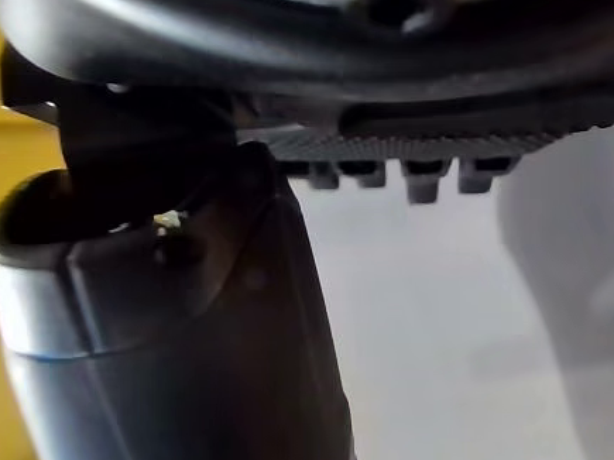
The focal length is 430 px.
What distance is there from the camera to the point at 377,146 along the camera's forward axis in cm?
8.5

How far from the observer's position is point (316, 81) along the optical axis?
60mm

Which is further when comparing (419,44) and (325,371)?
(325,371)

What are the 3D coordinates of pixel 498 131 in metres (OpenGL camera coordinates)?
(0.034, 0.017, -0.073)

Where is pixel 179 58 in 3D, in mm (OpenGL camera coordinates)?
(-16, 23, -58)

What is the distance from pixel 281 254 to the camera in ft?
0.24

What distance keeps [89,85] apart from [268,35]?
0.100ft

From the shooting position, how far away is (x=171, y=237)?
6.0cm

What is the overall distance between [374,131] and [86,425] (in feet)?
0.21

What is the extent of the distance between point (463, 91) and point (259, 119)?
3.2cm

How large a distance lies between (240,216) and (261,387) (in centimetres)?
2.7

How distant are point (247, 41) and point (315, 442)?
0.07m

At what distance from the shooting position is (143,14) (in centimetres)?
5.4

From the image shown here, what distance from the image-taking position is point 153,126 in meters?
0.07

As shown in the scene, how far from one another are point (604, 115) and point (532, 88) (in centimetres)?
1.6

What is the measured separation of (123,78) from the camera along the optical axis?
6.4 centimetres

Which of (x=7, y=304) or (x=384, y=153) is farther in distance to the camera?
(x=384, y=153)

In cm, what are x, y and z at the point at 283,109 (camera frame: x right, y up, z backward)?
(-0.4, 2.0, -7.1)

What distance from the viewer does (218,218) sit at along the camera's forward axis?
0.211 ft

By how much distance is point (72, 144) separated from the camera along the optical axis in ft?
0.22
